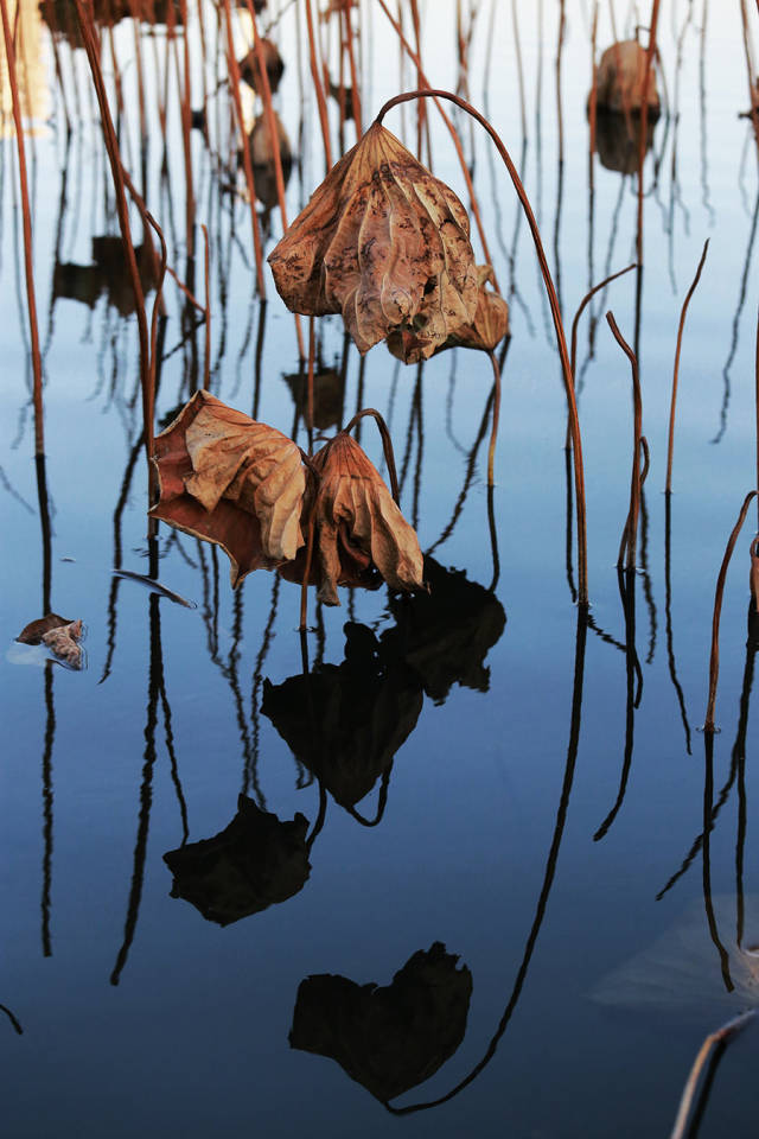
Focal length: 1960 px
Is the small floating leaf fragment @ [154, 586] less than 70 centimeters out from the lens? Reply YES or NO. NO
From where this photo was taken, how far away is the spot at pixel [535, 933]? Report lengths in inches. 49.6
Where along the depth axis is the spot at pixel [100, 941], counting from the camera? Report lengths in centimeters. 124.8
